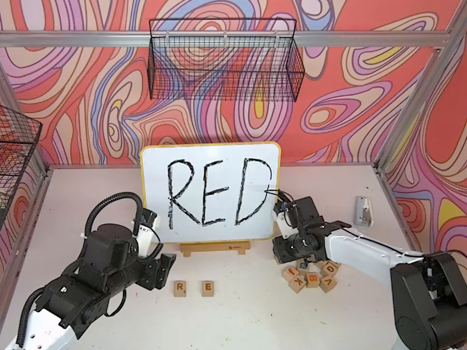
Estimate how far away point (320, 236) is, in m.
0.685
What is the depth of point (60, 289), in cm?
52.0
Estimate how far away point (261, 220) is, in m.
0.945
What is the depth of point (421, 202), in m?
1.058
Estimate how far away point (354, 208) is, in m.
1.094
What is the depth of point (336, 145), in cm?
121.5
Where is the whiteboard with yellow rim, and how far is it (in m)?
(197, 192), 0.914 m
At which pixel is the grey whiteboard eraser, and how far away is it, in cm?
(364, 207), 108.6 cm
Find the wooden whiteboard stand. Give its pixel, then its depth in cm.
(186, 249), 96.7 cm
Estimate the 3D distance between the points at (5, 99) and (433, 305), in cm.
112.2
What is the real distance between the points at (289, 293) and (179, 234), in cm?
32.8
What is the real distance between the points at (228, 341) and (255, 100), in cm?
69.2
